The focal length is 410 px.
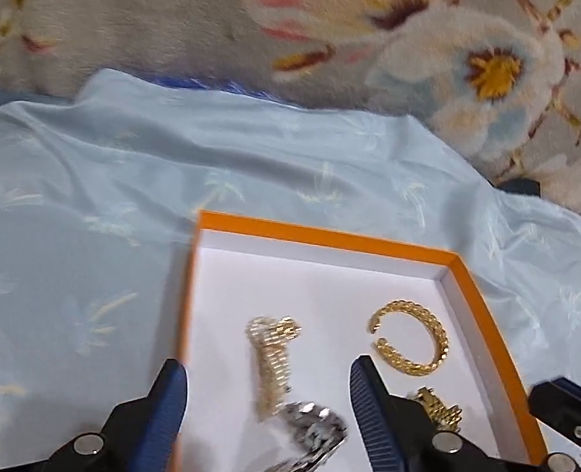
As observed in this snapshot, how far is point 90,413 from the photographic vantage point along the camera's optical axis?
0.16m

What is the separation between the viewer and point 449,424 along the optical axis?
0.656 ft

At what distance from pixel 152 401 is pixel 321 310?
7.18 inches

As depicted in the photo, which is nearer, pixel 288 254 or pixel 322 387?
pixel 322 387

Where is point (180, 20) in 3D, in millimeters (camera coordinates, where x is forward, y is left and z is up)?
(318, 96, 196)

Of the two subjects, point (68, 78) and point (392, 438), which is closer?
point (392, 438)

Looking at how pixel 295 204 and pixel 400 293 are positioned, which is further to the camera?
pixel 295 204

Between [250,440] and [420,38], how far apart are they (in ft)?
1.18

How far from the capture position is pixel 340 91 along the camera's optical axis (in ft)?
1.26

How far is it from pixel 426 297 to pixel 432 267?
0.085 feet

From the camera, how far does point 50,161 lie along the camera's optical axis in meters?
0.28

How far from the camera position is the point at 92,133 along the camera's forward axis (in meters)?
0.31

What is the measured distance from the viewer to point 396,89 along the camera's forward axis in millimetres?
384

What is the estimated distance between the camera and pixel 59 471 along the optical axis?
5.9 centimetres

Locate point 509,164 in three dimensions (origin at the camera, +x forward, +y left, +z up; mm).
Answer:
(464, -285, 95)

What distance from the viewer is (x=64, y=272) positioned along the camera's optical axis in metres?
0.23

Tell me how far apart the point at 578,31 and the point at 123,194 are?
0.47 metres

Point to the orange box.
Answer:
(194, 293)
